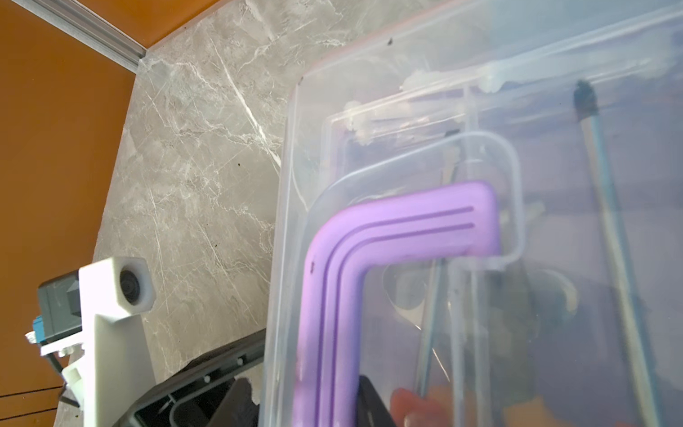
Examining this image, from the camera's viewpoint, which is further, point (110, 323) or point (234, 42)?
point (234, 42)

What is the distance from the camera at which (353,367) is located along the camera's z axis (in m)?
0.081

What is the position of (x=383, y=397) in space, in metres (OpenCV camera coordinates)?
(0.026, 0.112, 0.200)

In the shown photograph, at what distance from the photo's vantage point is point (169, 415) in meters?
0.117

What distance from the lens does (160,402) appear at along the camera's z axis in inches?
4.64

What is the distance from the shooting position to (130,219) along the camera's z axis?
43.6 centimetres

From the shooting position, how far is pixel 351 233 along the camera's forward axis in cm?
8.8

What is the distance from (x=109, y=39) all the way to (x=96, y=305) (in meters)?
0.633

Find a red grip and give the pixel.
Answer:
[420, 420]

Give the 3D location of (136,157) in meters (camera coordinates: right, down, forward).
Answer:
(-0.348, -0.088, 0.471)

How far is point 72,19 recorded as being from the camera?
0.492 metres

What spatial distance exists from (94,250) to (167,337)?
0.958 feet

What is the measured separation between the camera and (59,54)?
0.482 m

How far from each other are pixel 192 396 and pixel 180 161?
350 mm

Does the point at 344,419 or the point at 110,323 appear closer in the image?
the point at 344,419

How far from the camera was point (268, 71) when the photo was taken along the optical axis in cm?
34.2

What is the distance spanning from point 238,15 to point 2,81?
0.405 meters

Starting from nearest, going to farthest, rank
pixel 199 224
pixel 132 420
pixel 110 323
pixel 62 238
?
pixel 132 420
pixel 110 323
pixel 199 224
pixel 62 238
